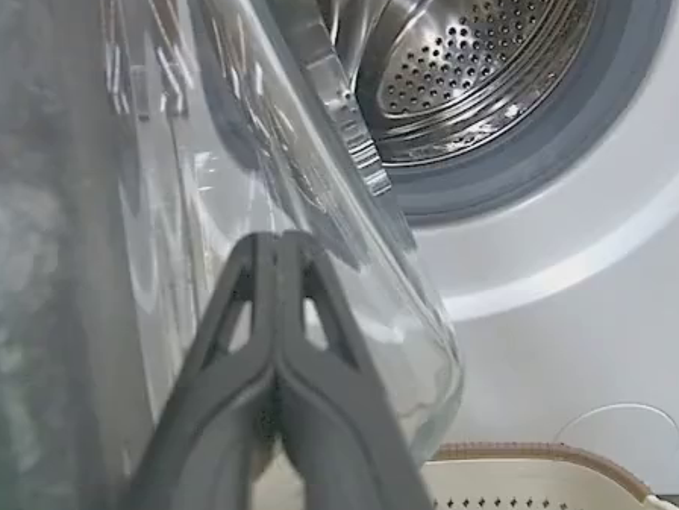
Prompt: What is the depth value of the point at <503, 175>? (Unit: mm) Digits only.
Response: 559

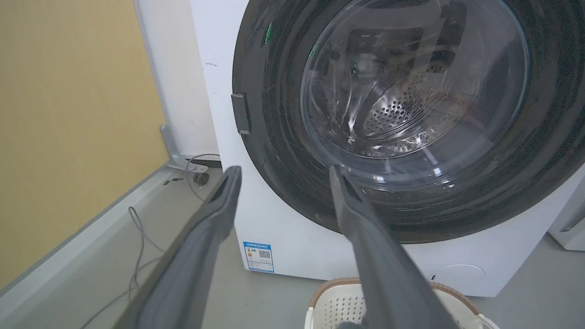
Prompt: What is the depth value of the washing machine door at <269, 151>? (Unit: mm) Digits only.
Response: 359

